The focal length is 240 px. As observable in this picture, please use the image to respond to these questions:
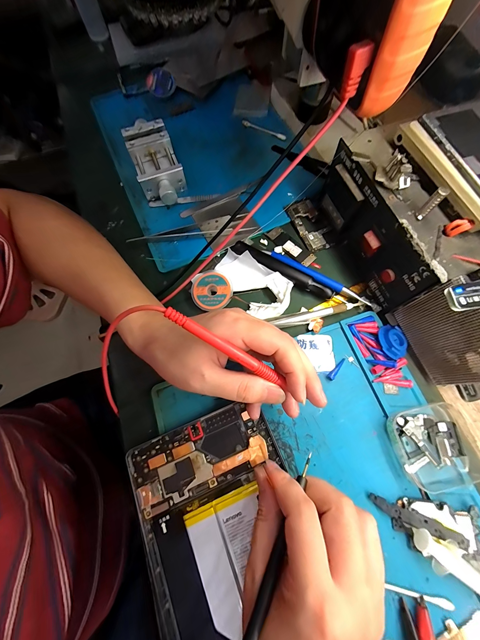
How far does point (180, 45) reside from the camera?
376 mm

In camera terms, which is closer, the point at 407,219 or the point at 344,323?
the point at 407,219

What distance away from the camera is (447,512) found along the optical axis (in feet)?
0.635

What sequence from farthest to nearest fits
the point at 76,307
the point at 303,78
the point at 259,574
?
the point at 76,307 > the point at 303,78 > the point at 259,574

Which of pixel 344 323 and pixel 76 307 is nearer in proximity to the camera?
pixel 344 323

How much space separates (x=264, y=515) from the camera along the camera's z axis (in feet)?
0.563

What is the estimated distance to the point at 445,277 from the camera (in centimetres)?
17.9

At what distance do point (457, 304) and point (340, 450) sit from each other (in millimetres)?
152

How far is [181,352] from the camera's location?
0.178 meters

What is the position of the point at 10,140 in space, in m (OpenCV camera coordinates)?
(-0.619, -0.483, 0.645)

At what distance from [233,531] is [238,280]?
23.3cm

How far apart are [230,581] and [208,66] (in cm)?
69.8

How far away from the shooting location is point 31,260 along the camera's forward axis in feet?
0.758

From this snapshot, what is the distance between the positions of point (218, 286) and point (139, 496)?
0.205 metres

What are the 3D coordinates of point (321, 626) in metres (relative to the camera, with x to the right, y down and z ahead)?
(0.041, 0.152, 0.119)

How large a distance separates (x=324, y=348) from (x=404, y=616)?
8.16 inches

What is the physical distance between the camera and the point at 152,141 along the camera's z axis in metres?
0.306

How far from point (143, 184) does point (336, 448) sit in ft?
1.167

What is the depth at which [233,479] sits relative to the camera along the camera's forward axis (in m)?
0.209

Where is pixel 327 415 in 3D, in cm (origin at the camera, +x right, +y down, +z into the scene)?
(8.4, 9.1, 22.9)

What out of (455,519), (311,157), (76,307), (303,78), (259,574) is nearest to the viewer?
(259,574)

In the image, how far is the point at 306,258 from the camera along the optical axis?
0.282 metres

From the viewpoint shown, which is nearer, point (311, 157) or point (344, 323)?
point (344, 323)
